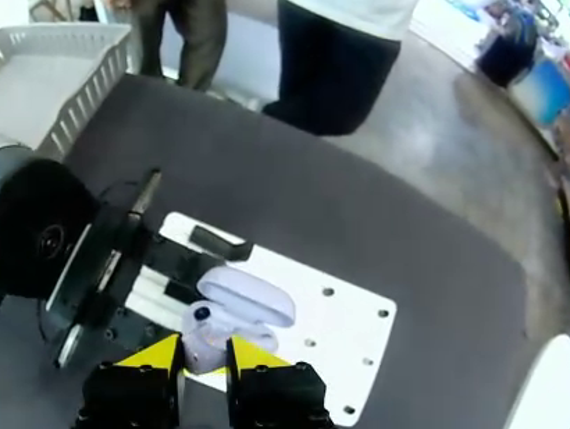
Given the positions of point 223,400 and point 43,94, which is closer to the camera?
point 223,400

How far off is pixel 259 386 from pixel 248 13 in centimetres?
195.4

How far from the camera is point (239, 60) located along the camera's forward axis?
4.348 ft

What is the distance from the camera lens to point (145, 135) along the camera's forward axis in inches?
13.35

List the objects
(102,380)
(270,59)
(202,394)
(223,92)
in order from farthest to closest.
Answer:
(270,59) > (223,92) > (202,394) > (102,380)

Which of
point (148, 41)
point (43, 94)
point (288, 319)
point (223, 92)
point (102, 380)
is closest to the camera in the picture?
point (102, 380)

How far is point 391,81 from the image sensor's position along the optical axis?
1.622m

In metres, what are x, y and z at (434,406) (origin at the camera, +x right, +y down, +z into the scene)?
(0.231, 0.256, 0.313)

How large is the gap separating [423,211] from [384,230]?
8.8cm

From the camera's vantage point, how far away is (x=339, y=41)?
59.9 centimetres

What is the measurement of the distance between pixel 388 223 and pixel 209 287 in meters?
0.313

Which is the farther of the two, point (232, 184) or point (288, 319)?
point (232, 184)

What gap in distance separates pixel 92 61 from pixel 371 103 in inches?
26.68

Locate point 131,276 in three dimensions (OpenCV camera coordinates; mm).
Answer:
(-161, 65, 276)

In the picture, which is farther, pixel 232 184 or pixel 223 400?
pixel 232 184

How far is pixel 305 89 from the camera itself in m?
0.806

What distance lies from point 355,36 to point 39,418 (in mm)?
865

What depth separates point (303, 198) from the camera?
36.3cm

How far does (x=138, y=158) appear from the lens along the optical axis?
12.84 inches

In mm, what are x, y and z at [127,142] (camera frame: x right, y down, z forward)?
(-196, -96, 329)

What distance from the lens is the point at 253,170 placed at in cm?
36.0

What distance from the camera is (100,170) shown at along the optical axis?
307 mm

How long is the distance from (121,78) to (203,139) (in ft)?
0.585
